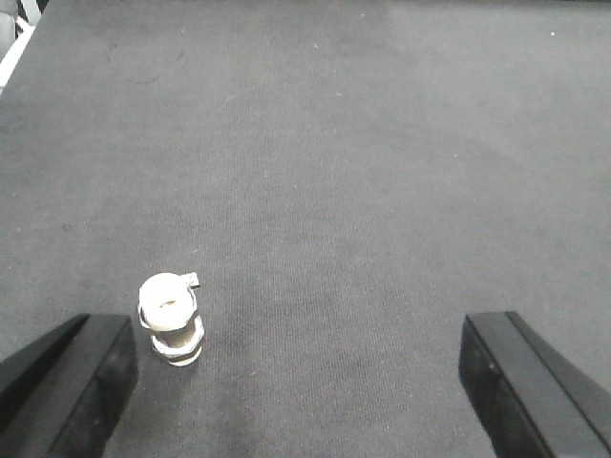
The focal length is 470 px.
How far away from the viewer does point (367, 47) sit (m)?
It's 0.718 m away.

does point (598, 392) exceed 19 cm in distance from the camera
No.

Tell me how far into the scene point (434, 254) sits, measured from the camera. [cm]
Approximately 47.6 cm.

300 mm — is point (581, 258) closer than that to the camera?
No.

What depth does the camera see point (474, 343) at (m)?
It's about 0.103 m away.

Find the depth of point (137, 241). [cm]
Depth: 45.9 cm.

